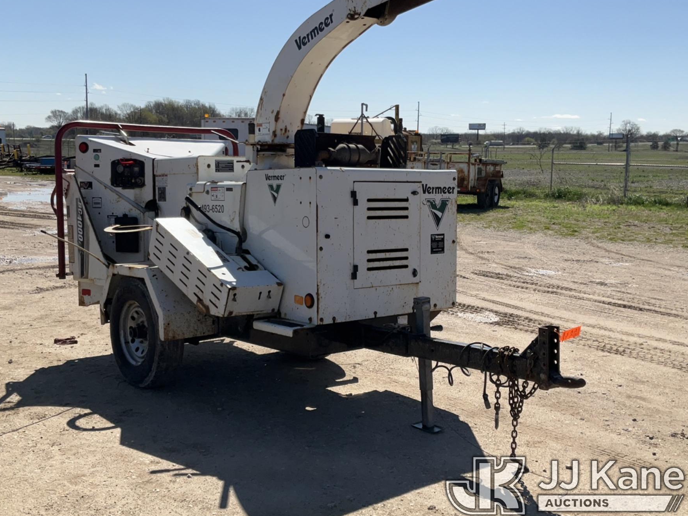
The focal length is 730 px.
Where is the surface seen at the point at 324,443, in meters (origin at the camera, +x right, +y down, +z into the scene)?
(-0.15, 1.46, 5.74)

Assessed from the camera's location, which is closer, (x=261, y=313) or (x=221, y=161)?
(x=261, y=313)

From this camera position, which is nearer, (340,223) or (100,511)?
(100,511)

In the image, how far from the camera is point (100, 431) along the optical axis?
19.5ft

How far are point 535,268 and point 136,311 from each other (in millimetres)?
8658

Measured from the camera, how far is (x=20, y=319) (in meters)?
9.54

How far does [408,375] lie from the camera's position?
7559 mm

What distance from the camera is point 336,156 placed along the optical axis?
20.3 ft

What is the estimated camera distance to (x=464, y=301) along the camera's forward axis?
10.9 m

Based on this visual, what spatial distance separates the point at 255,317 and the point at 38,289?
6.69 m

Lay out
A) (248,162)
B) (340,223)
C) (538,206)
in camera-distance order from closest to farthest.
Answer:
(340,223) < (248,162) < (538,206)

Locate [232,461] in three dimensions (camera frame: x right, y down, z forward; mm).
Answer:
(-816, 1490, 5346)

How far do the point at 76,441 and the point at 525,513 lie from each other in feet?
11.3

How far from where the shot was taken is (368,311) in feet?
19.6

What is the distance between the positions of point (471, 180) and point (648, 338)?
16.0m

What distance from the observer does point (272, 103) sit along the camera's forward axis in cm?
670

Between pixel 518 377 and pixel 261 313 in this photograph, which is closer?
pixel 518 377

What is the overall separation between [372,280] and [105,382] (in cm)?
308

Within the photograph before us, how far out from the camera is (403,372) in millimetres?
7680

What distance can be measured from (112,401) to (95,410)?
23cm

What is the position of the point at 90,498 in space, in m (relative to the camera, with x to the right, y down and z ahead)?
(-1.64, 1.56, 4.72)

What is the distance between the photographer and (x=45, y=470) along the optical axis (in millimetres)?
5134

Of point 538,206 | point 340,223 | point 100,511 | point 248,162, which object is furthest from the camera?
point 538,206
